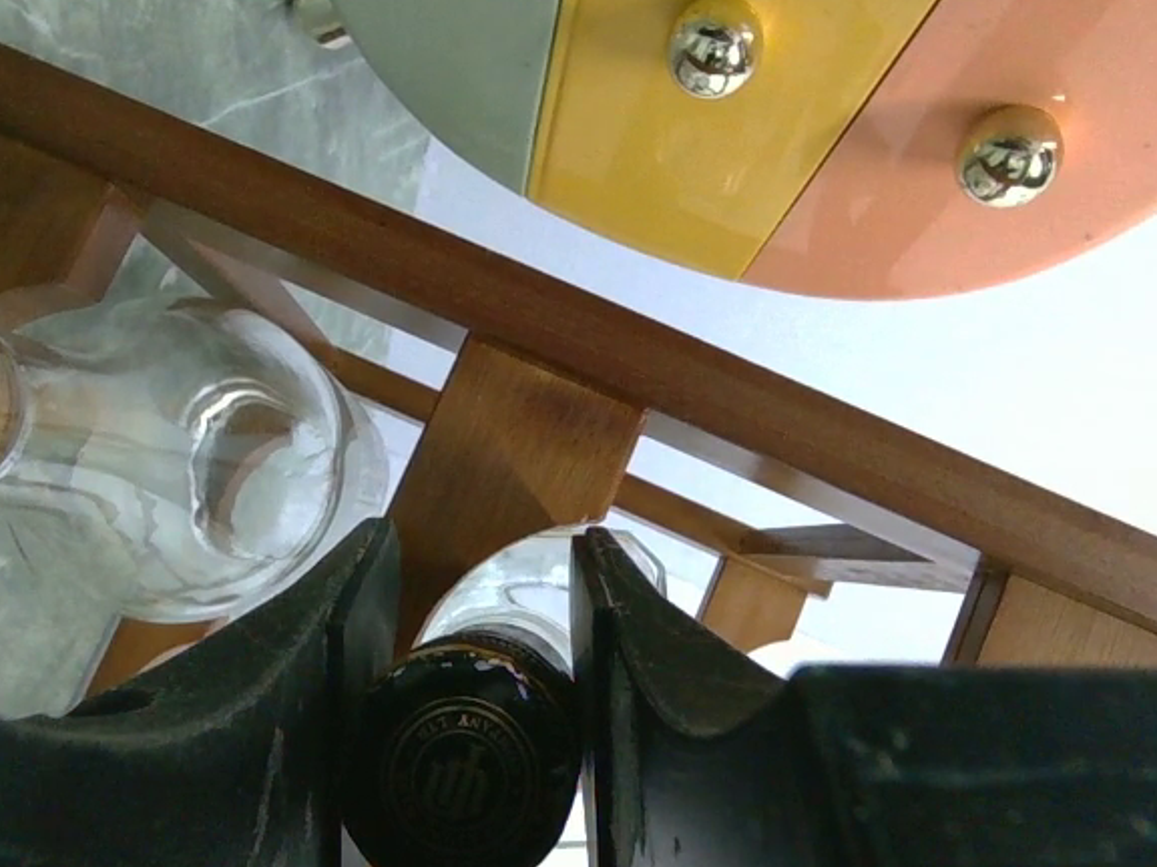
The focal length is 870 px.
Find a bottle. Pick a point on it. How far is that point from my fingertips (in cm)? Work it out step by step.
Where the fingertips would meet: pixel (484, 541), depth ≈ 14.9 cm
Bottle: pixel (463, 755), depth ≈ 10.1 cm
Forward = object depth - fingertip depth = 10.1 - 14.9 = -4.8 cm
Right of the fingertips ≈ -0.1 cm
Down from the fingertips ≈ 1.9 cm
Total distance = √(forward² + right² + down²) = √((-4.8)² + (-0.1)² + 1.9²) = 5.2 cm
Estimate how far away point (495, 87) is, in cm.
25.7
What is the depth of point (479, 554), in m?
0.163
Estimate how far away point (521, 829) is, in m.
0.101
